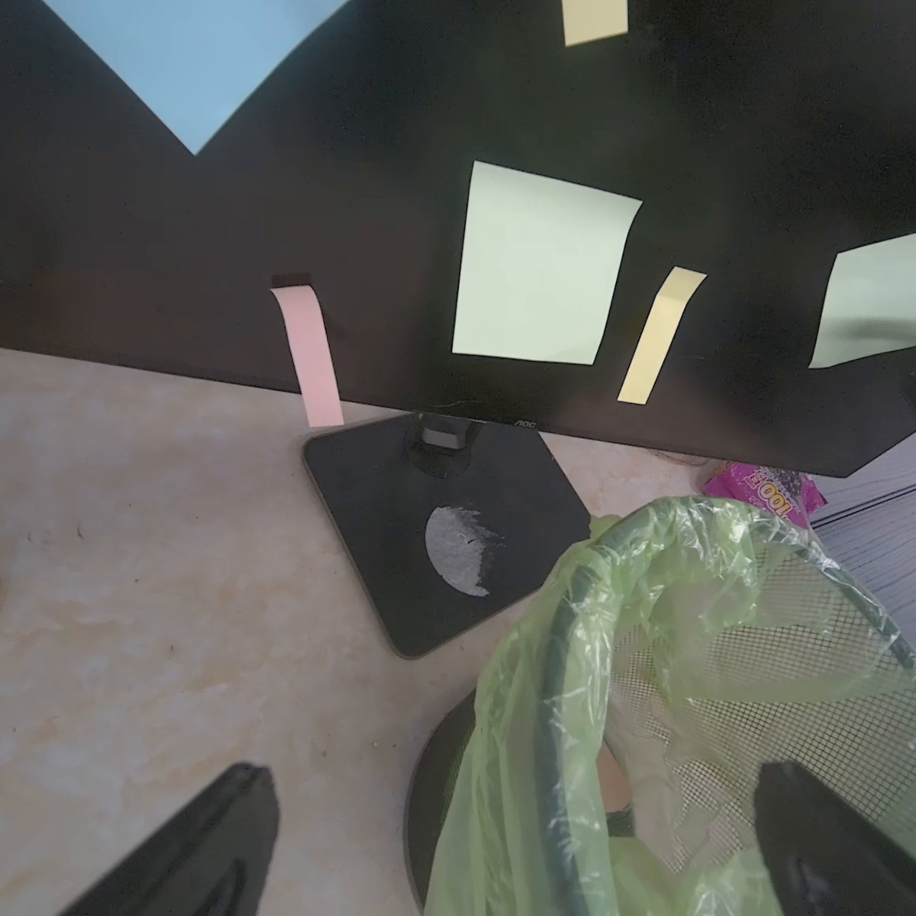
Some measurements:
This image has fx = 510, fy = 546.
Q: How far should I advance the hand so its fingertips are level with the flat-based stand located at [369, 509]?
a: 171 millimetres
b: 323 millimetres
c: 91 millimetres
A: b
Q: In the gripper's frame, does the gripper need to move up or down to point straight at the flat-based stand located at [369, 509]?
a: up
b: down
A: b
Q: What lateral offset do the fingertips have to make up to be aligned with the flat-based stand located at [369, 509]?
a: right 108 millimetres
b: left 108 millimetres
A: b
